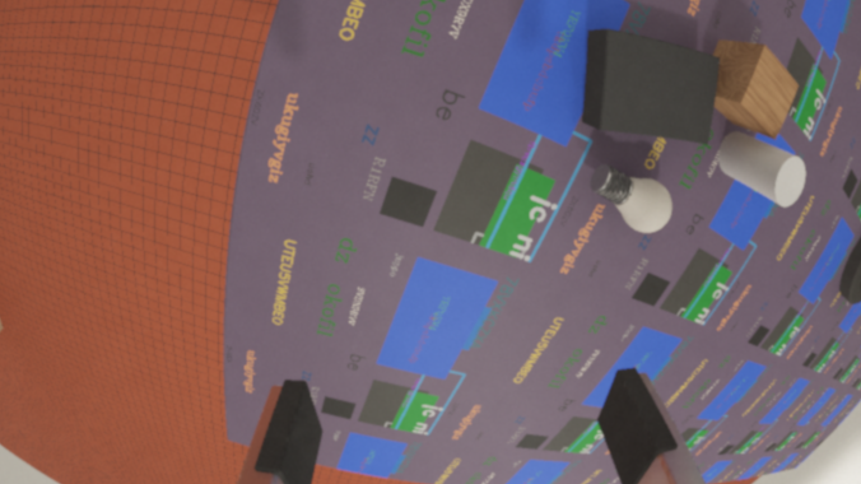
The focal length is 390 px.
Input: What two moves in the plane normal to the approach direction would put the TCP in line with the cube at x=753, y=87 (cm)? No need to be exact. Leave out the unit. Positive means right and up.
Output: [+15, +11]
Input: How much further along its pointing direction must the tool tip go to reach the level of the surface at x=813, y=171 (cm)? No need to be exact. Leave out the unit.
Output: 13
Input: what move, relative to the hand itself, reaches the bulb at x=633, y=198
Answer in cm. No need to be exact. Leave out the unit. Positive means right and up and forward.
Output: [+10, +3, +10]
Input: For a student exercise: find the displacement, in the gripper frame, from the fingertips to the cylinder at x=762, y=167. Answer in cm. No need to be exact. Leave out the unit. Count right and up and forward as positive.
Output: [+17, +6, +8]
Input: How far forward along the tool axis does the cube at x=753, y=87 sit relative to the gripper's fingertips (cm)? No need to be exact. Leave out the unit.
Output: 8
